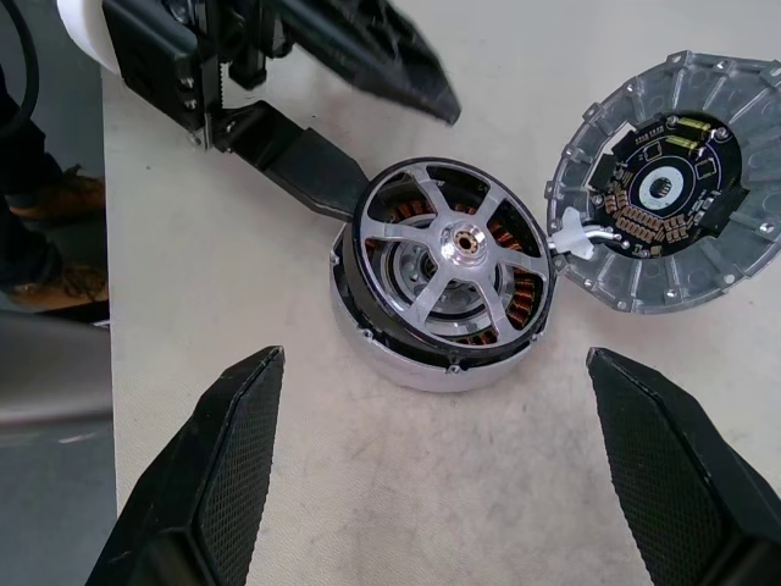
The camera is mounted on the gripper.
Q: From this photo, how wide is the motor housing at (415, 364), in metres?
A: Approximately 0.082m.
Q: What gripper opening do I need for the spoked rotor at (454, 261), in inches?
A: Approximately 3.2in.
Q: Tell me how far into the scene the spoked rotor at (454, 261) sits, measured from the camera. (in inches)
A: Approximately 6.7in.
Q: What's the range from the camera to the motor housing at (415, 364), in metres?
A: Approximately 0.173m.
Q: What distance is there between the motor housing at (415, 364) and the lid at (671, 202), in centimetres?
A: Approximately 10.4cm.
